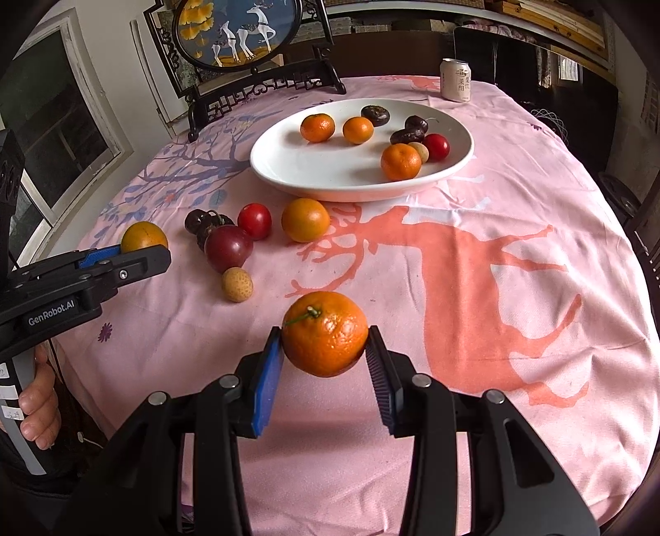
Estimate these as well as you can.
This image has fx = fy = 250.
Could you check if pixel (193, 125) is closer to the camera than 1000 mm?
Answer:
yes
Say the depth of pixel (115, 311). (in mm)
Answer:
roughly 204 mm
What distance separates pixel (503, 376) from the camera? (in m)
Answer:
roughly 0.114 m
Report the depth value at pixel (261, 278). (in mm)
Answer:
roughly 195 mm
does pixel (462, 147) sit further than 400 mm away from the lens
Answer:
no
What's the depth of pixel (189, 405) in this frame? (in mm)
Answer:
roughly 66 mm
